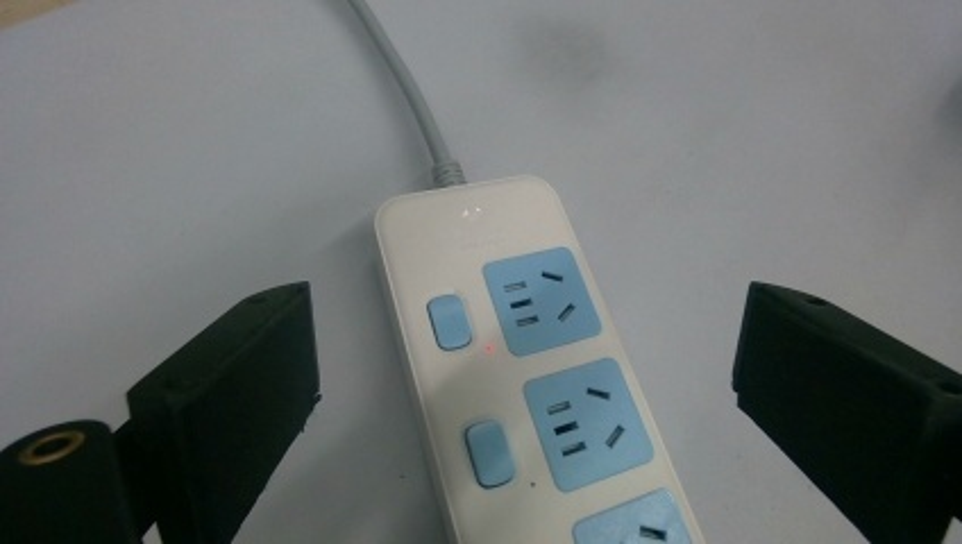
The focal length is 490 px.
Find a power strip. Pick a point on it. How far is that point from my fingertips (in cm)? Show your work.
Where the fingertips would meet: at (525, 300), depth ≈ 11.2 cm
Power strip: at (552, 472), depth ≈ 14.4 cm
Ahead = object depth − fingertip depth = 14.4 − 11.2 = 3.2 cm
Right of the fingertips ≈ 1.1 cm
Down from the fingertips ≈ 5.3 cm
Total distance = √(ahead² + right² + down²) = √(3.2² + 1.1² + 5.3²) = 6.3 cm
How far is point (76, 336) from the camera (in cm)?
16.4
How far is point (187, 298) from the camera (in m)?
0.175
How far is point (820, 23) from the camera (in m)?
0.312
